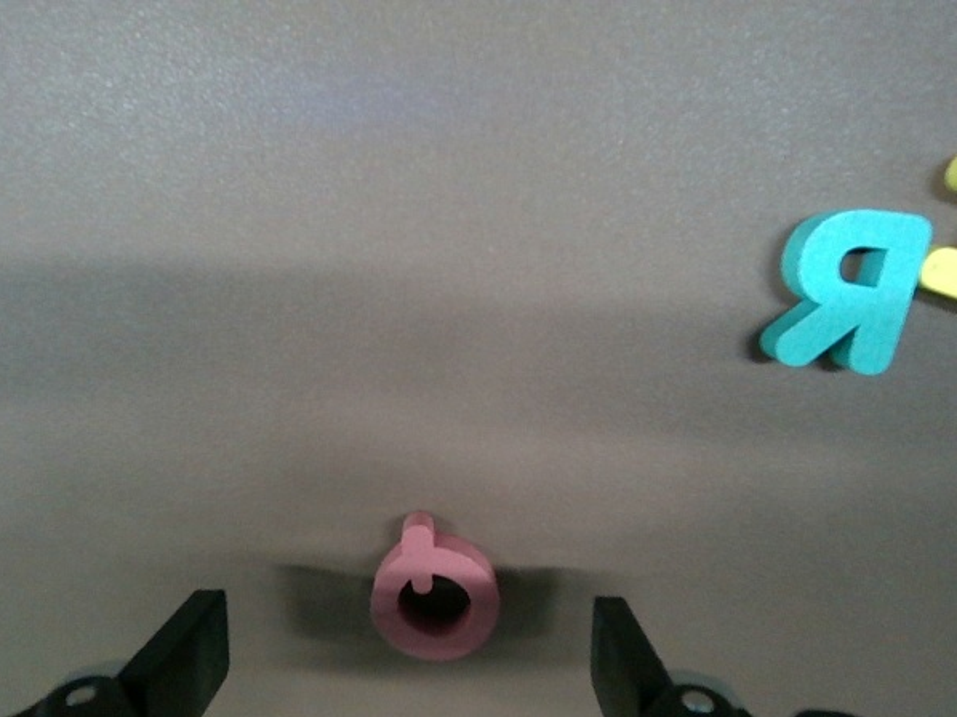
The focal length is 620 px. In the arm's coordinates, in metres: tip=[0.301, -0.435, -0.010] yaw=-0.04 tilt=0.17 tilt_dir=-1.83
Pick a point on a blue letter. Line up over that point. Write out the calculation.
Blue letter: at (848, 319)
Going straight down, the gripper lands at: (410, 625)
Gap right in the image: about 0.097 m
Gap up in the image: about 0.082 m
Image right, in the arm's axes = (cos(yaw), sin(yaw)) = (cos(-0.04), sin(-0.04)) = (0.999, -0.040)
Image up, in the arm's axes = (-sin(yaw), cos(yaw)) = (0.040, 0.999)
Move = gap right * image right + gap up * image up = 0.097 * (0.999, -0.040) + 0.082 * (0.040, 0.999) = (0.100, 0.078) m
Target = tip + move = (0.301, -0.435) + (0.100, 0.078) = (0.401, -0.357) m
Distance to move = sqrt(0.100^2 + 0.078^2) = 0.127 m
Already lined up (within 0.02 m)? 0.127 >= 0.02, so no
